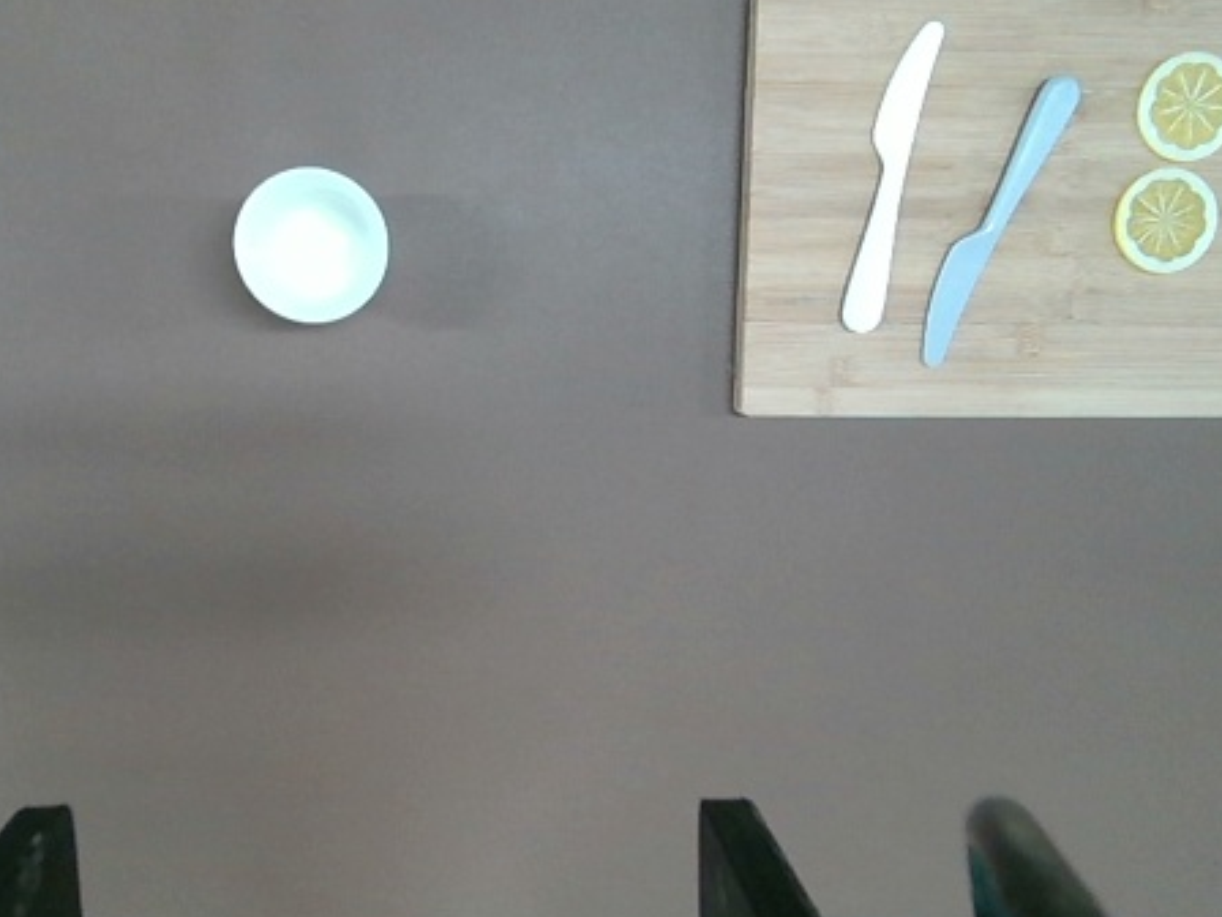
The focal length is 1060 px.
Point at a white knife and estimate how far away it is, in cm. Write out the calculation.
Pixel: (901, 107)
Endpoints: (854, 332), (920, 30)
Apparent size = sqrt((920 - 854)^2 + (332 - 30)^2) = 309 px
Real size: about 16.8 cm
Distance = focal length * real size / apparent size = 1060 * 16.8 / 309 = 57.6 cm
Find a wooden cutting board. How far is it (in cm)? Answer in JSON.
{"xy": [1070, 331], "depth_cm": 60.6}
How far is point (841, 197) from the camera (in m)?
0.589
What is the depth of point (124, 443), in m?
0.615
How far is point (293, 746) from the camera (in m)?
0.642
